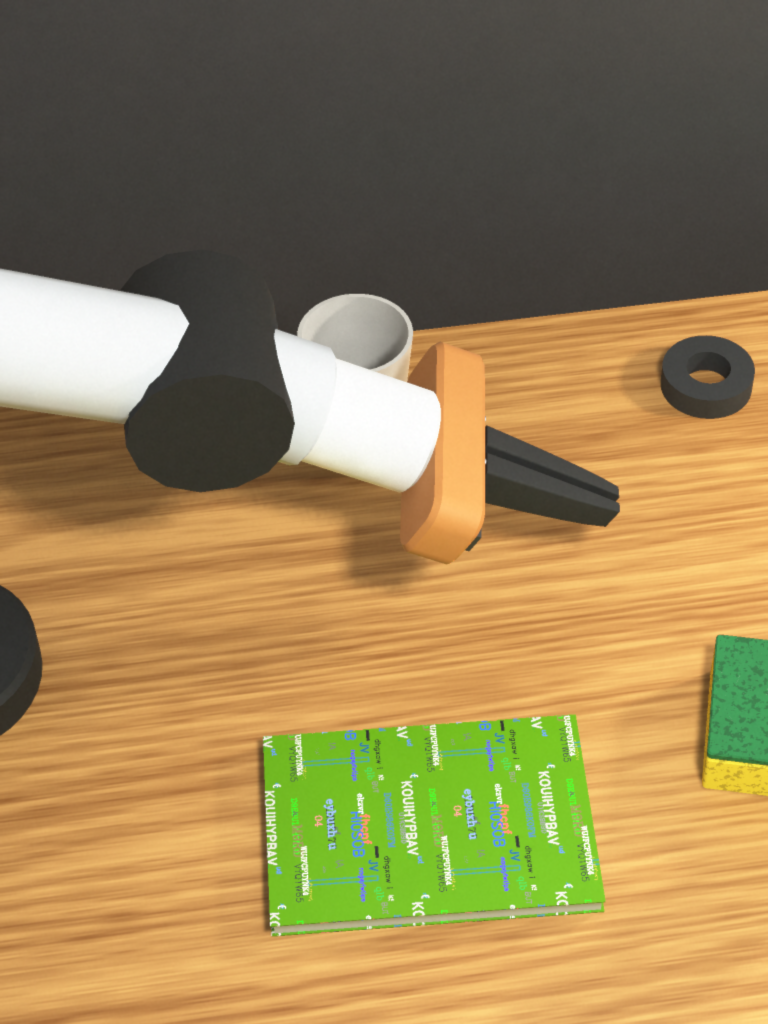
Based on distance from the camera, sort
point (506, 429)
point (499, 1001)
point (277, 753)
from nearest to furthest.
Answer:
point (499, 1001) → point (277, 753) → point (506, 429)

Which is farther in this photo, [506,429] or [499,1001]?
[506,429]

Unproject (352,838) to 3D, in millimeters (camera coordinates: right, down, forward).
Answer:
(-19, 196, 1231)

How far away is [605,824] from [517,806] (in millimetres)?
55

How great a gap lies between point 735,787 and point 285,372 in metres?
0.375

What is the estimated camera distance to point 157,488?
1435mm

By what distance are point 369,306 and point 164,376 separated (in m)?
0.279

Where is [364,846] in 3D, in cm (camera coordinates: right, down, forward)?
(-1.2, 20.0, 122.7)

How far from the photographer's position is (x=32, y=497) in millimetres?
1432

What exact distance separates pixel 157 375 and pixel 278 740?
0.260m

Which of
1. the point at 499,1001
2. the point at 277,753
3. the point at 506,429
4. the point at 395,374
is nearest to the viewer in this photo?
the point at 499,1001

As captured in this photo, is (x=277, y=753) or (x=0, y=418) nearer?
(x=277, y=753)

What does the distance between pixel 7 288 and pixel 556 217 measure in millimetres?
761

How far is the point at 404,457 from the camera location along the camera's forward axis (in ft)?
4.019

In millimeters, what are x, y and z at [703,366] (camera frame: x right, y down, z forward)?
(233, -106, 1495)

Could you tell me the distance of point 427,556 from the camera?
4.039 ft

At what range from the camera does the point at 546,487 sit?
1.268 metres

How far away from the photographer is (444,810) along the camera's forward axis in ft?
4.074

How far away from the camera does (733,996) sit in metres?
1.170

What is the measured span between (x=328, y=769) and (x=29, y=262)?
64.3cm

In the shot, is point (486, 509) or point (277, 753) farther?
point (486, 509)

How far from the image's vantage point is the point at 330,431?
1209 mm

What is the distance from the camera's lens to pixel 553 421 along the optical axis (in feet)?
4.817
